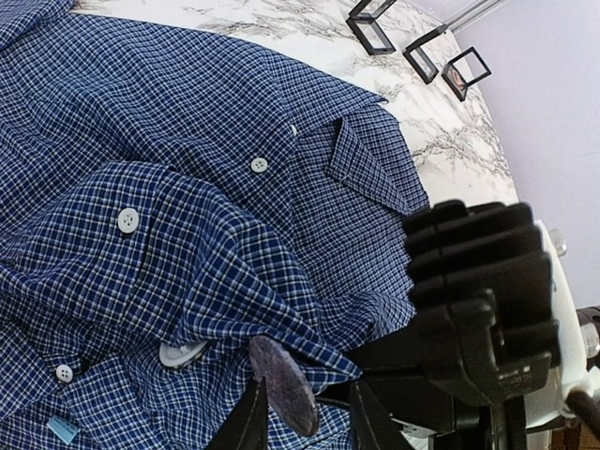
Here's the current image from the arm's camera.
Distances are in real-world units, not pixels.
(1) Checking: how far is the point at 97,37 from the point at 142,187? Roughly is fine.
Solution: 7 in
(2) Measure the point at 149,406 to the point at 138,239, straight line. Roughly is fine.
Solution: 4 in
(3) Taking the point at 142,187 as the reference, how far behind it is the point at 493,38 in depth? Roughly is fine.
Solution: 18 in
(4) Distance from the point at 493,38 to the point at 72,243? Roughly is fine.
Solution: 36 in
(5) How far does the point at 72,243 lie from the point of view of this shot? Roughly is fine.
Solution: 5 in
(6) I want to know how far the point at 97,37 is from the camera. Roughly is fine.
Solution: 7 in
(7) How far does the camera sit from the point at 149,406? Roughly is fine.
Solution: 6 in
